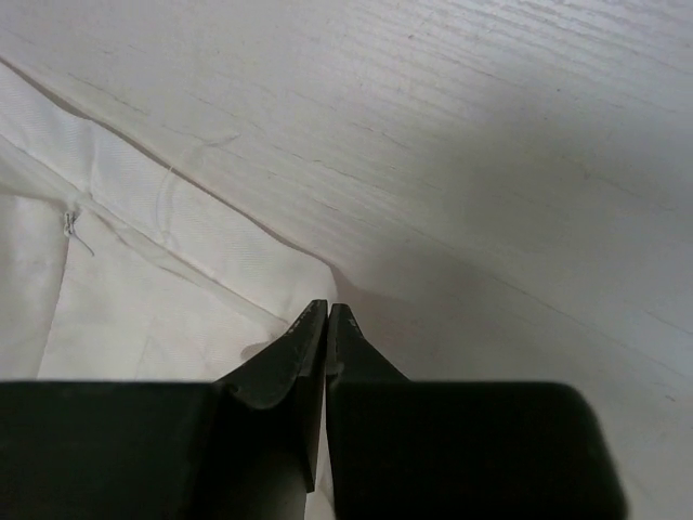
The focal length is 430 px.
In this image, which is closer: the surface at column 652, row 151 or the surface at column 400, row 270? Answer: The surface at column 652, row 151
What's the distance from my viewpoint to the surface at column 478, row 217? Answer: 14 cm
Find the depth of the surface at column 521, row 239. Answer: 14 cm
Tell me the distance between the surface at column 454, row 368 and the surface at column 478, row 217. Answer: 6 cm
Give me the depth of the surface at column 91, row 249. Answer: 20 cm
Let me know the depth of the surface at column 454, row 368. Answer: 16 cm
